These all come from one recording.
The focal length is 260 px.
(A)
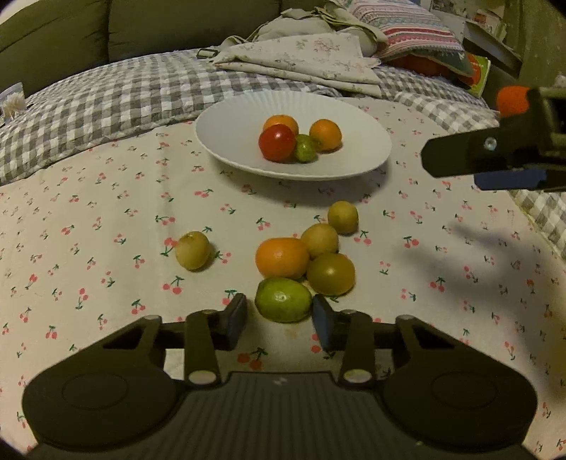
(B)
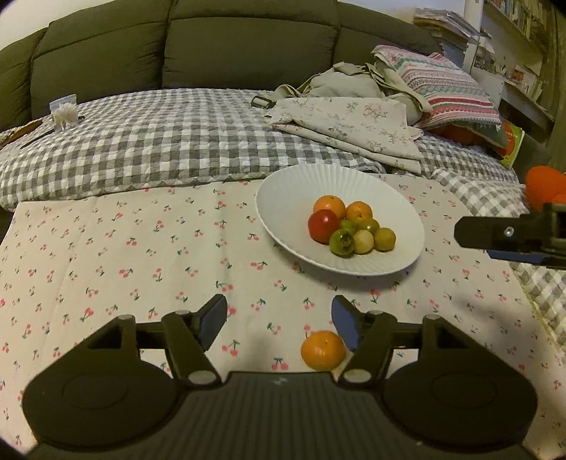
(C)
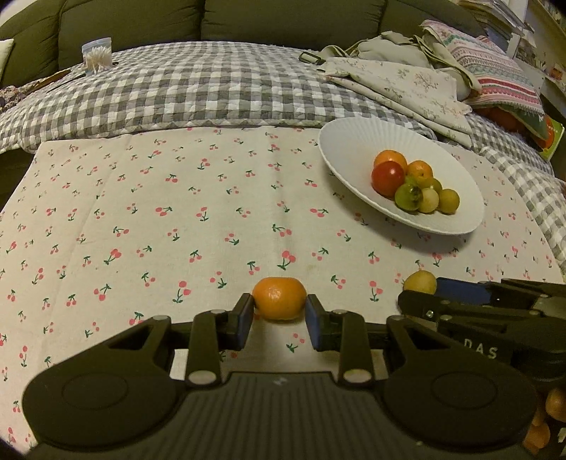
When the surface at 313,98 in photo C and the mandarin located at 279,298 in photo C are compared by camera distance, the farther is the surface at 313,98 in photo C.
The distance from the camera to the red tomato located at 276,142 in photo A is 246 millimeters.
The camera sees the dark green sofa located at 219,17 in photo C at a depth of 604 millimeters.
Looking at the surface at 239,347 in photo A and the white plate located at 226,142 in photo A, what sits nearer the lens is the surface at 239,347 in photo A.
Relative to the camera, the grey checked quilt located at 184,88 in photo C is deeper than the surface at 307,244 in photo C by 97 millimeters.
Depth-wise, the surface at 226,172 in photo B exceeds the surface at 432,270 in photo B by 87 millimeters.
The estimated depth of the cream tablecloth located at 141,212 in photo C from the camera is 235 millimeters.
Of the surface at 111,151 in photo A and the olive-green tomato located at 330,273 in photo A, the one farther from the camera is the surface at 111,151 in photo A.
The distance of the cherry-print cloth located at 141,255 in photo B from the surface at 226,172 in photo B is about 181 millimeters.
